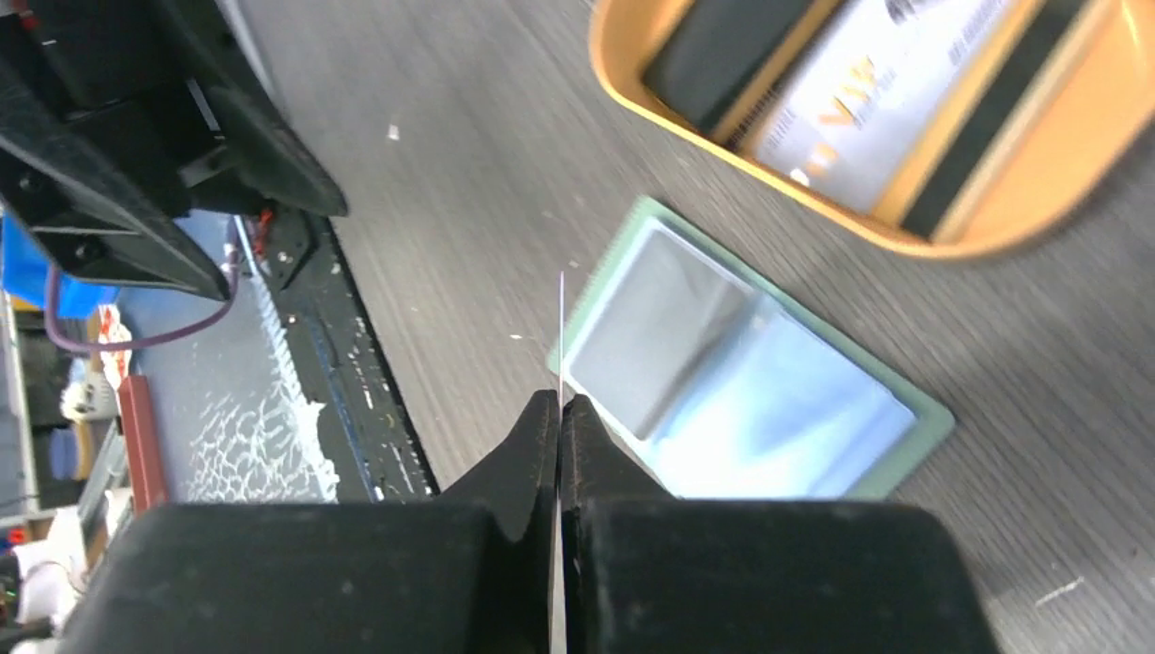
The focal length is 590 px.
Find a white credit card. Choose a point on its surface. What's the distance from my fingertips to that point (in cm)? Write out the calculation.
Where the fingertips would meet: pixel (558, 405), depth: about 14.9 cm
White credit card: pixel (864, 91), depth: about 21.6 cm
Forward = object depth - fingertip depth = 21.6 - 14.9 = 6.7 cm
Right of the fingertips: about 11.2 cm
Down from the fingertips: about -10.8 cm
Distance = sqrt(forward^2 + right^2 + down^2) = sqrt(6.7^2 + 11.2^2 + (-10.8)^2) = 16.9 cm
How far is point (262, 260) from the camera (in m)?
0.54
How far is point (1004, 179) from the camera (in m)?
0.19
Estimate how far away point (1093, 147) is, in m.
0.18
